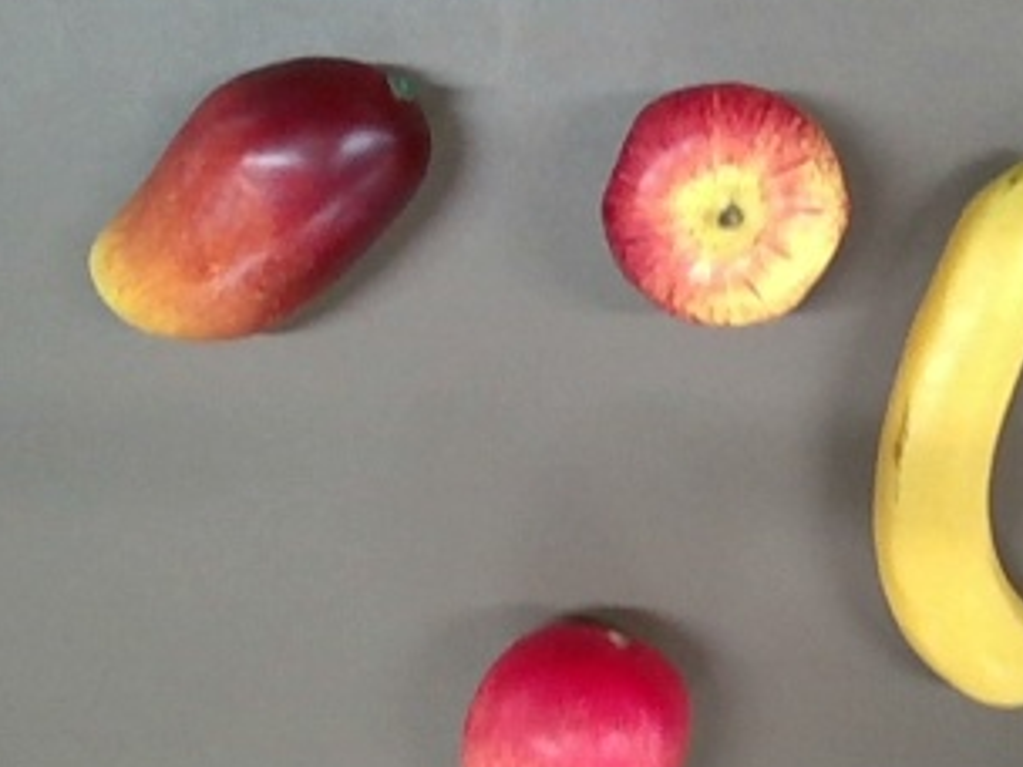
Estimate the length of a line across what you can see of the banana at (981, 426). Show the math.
True size ≈ 16.5 cm
Opposite edges: (958, 219), (1013, 707)
Size in pixels = √((1013 - 958)² + (707 - 219)²) = 491 px
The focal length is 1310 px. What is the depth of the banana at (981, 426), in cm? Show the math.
Distance from the camera = focal length × true size / size in pixels = 1310 × 16.5 / 491 = 44.0 cm
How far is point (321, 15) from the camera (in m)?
0.434
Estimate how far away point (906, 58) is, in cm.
42.4
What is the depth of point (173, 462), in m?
0.475
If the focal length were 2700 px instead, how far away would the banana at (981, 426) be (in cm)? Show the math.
Distance from the camera = focal length × true size / size in pixels = 2700 × 16.5 / 491 = 90.7 cm
